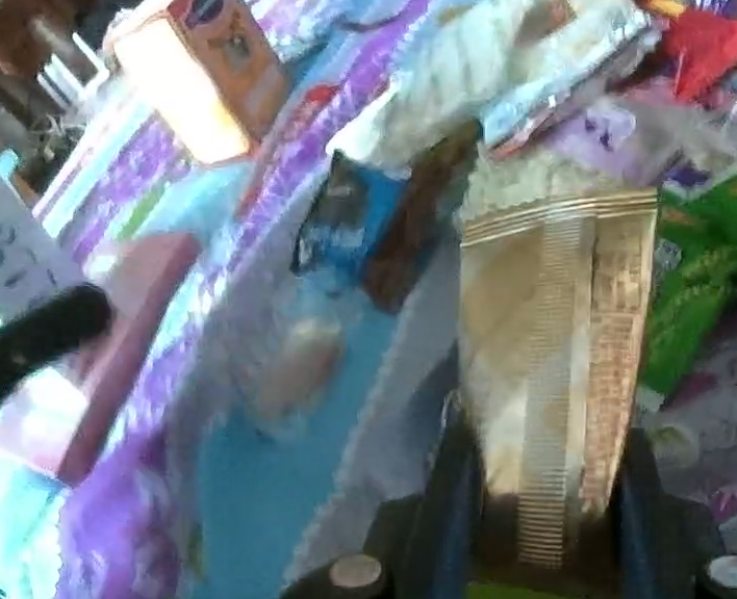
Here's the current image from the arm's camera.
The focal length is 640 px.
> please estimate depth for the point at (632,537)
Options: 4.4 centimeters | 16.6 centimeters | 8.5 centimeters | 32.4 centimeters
8.5 centimeters
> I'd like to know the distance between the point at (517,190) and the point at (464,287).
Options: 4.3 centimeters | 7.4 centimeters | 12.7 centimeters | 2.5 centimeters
12.7 centimeters
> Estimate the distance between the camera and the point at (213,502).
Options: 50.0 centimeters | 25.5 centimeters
25.5 centimeters
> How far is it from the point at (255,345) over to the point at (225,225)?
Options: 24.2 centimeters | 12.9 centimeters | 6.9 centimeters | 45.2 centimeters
12.9 centimeters
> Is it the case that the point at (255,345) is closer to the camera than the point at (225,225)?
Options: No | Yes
Yes
